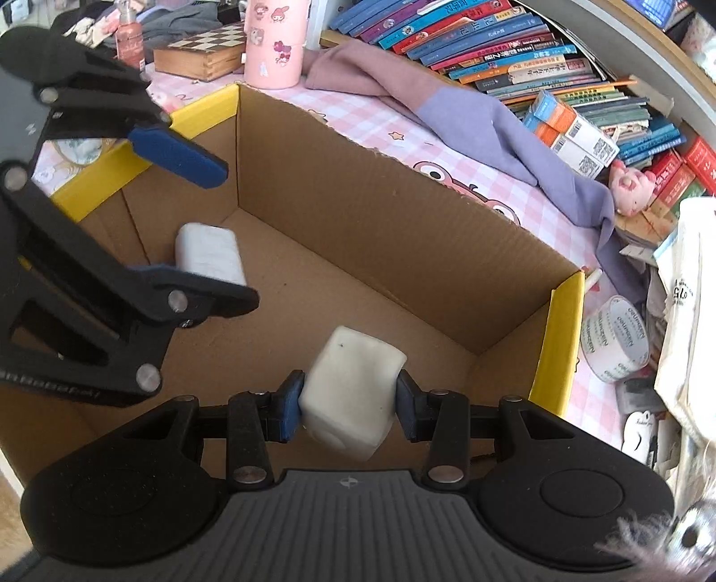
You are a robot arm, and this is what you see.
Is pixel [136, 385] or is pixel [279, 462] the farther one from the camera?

pixel [279, 462]

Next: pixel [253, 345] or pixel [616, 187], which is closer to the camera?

pixel [253, 345]

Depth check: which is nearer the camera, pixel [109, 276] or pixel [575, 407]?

pixel [109, 276]

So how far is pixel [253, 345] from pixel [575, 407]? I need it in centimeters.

27.7

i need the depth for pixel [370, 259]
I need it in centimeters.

22.9

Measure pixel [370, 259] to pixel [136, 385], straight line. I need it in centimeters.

18.2

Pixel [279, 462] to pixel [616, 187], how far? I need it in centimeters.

53.1

